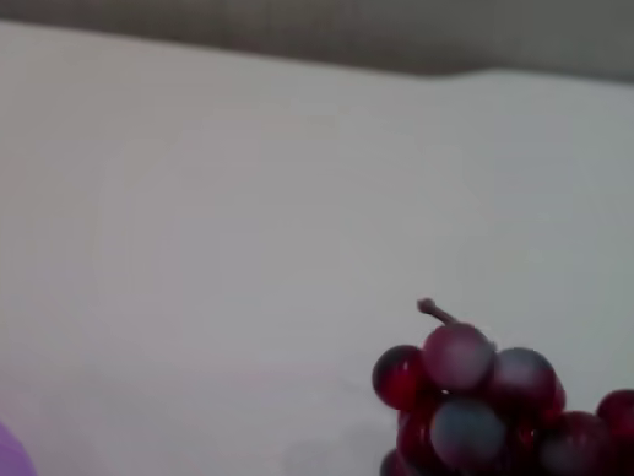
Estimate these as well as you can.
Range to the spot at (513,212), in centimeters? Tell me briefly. The spot at (513,212) has a depth from the camera of 37.2 cm.
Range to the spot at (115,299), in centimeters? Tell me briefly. The spot at (115,299) has a depth from the camera of 31.7 cm.
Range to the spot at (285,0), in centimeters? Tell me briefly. The spot at (285,0) has a depth from the camera of 52.0 cm.
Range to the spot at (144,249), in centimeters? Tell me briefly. The spot at (144,249) has a depth from the camera of 34.1 cm.
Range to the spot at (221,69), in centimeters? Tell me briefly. The spot at (221,69) has a depth from the camera of 48.8 cm.
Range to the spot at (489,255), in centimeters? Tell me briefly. The spot at (489,255) has a depth from the camera of 34.5 cm.
